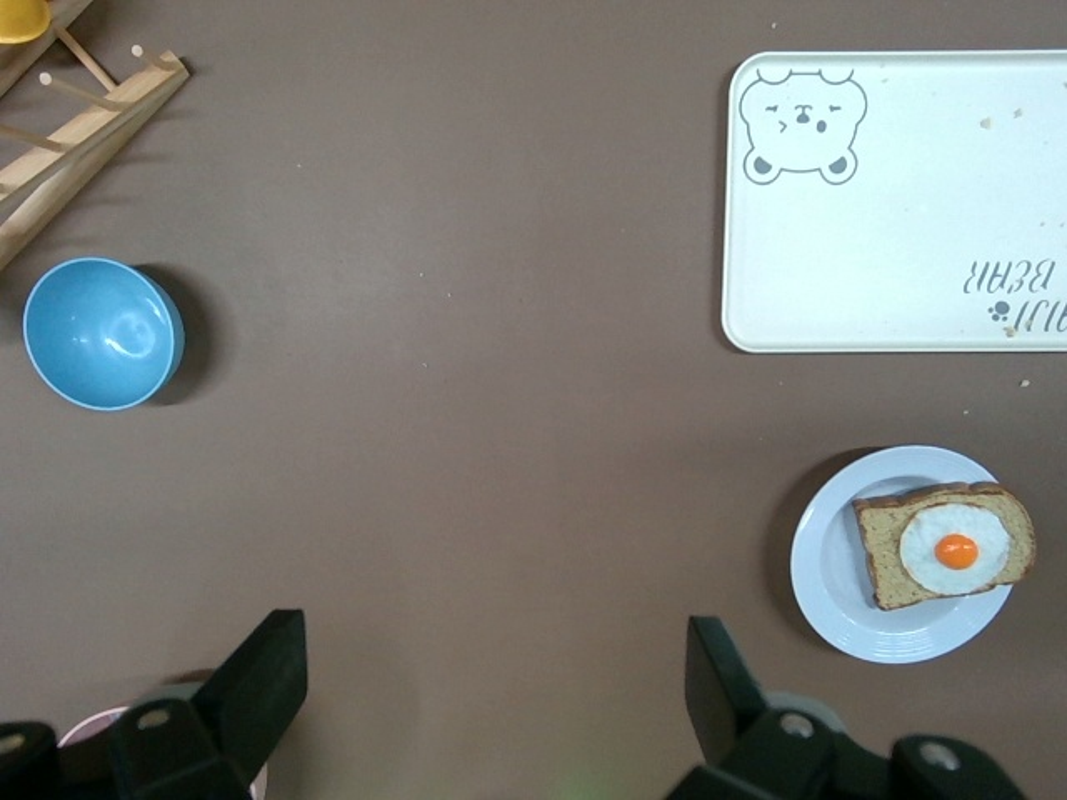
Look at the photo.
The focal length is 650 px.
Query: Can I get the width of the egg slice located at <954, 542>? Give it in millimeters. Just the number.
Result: 96
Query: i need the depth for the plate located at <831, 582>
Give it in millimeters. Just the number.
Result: 633
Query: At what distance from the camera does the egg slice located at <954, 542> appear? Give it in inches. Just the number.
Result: 23.1
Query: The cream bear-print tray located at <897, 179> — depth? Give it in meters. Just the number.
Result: 0.593
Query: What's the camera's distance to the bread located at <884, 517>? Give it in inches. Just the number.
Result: 23.4
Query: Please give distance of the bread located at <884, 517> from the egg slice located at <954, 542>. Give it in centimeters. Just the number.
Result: 6.5
